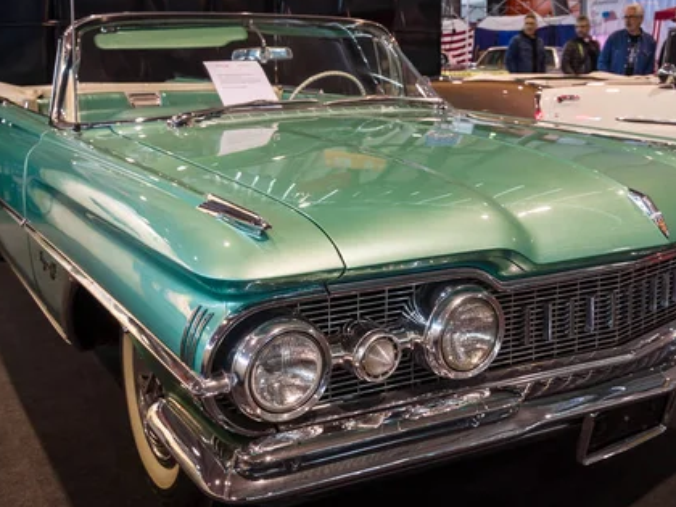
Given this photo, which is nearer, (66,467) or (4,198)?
(66,467)

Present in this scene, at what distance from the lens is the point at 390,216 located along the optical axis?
167cm

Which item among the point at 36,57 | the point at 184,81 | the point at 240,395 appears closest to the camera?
the point at 240,395

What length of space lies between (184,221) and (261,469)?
20.5 inches

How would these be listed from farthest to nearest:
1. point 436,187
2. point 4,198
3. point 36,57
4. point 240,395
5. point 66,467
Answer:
point 36,57 > point 4,198 > point 66,467 > point 436,187 > point 240,395

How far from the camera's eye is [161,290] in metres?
1.65

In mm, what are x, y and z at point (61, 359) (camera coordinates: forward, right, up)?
(3318, -1104, -427)

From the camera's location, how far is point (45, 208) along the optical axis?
251 cm

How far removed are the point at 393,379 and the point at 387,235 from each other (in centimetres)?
34

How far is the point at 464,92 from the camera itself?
5909mm

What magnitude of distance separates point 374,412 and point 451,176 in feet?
2.13

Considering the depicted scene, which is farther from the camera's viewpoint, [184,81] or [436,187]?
[184,81]

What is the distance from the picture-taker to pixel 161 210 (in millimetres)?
1773

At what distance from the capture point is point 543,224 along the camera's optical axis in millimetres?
1801

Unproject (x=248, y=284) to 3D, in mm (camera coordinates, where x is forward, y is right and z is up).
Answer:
(1453, -158, -55)

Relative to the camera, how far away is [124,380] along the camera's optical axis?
2.37 metres

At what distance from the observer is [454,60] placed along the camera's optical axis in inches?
674

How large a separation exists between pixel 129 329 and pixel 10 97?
2510 millimetres

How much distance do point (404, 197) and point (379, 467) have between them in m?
0.59

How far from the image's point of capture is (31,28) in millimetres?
6145

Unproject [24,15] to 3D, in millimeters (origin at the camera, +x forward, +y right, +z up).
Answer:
(6122, -2277, 1735)

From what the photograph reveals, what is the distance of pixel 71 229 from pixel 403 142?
96 cm

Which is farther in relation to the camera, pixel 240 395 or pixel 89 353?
pixel 89 353
